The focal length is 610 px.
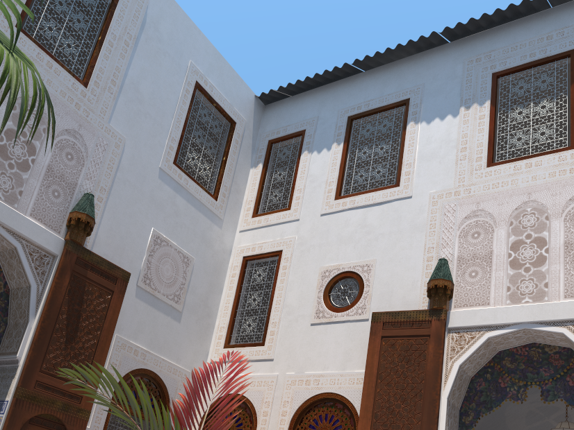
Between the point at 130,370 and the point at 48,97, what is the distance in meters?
2.43

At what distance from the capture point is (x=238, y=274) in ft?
19.4

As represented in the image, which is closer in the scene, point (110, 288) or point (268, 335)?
point (110, 288)

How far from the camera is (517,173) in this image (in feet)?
15.7

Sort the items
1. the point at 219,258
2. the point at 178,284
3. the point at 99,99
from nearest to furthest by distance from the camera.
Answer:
the point at 99,99 < the point at 178,284 < the point at 219,258

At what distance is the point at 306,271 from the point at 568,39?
281 centimetres

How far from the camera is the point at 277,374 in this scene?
5.00 m

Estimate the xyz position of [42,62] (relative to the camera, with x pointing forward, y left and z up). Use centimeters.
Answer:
(470, 178, 109)

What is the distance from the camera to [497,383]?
4.26 meters

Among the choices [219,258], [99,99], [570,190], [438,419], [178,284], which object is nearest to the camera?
[438,419]

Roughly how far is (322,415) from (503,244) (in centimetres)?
187

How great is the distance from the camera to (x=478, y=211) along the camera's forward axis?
480 cm

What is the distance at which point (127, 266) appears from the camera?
4967mm

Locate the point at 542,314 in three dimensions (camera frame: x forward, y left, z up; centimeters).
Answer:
(405, -172, -66)

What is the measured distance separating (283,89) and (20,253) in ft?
11.8

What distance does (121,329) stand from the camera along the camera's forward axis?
15.7 ft

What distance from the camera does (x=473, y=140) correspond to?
520 centimetres

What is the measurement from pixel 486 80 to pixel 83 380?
13.4 ft

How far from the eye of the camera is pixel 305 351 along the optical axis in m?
4.98

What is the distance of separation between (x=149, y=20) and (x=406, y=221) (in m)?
2.89

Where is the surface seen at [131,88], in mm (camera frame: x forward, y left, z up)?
(5421, 1314, 1050)

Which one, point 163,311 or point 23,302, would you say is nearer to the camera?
point 23,302

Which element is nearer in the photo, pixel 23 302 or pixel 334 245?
pixel 23 302
